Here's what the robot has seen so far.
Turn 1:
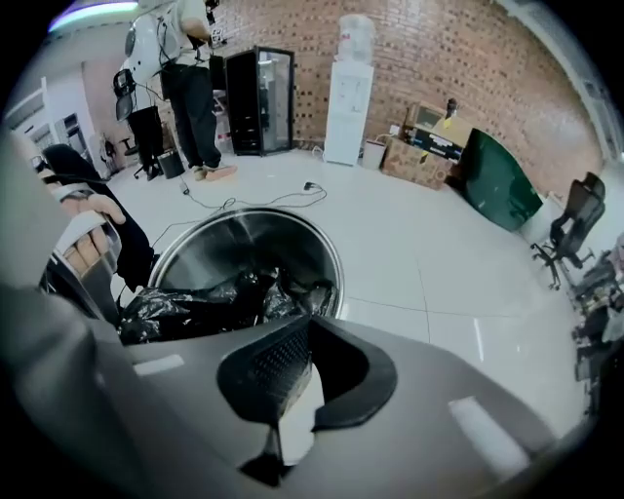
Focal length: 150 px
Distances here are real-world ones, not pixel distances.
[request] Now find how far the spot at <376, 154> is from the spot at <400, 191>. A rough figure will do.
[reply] ~44 cm
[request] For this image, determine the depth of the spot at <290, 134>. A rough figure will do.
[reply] ~141 cm
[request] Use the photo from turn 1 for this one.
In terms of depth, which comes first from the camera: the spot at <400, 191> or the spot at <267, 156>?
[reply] the spot at <400, 191>
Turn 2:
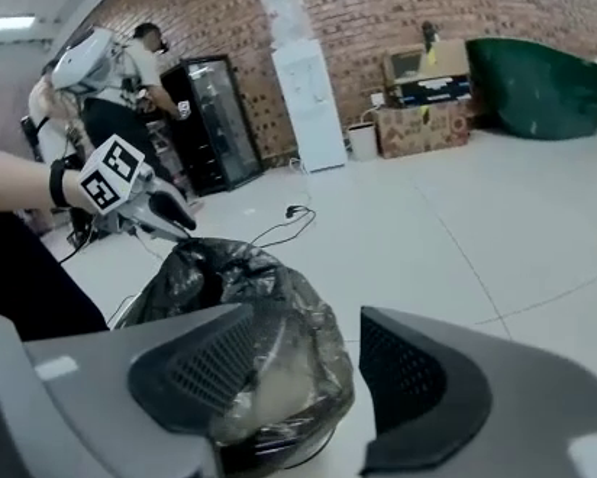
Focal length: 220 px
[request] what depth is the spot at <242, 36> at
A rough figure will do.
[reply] ~128 cm
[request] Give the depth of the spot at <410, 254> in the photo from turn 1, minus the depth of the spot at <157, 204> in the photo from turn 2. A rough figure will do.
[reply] 23 cm
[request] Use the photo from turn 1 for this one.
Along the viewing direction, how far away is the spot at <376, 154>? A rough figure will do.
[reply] ~114 cm
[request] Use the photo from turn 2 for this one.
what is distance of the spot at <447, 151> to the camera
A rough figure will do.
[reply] ~116 cm
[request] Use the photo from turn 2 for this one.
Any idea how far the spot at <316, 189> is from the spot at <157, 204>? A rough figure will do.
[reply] ~98 cm
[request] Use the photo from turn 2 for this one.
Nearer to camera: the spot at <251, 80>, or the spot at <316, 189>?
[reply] the spot at <316, 189>
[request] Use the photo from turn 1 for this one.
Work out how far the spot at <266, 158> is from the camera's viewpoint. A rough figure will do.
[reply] ~133 cm
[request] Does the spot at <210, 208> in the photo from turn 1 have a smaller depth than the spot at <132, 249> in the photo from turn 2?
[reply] yes
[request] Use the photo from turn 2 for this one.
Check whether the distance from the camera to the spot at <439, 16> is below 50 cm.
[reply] no
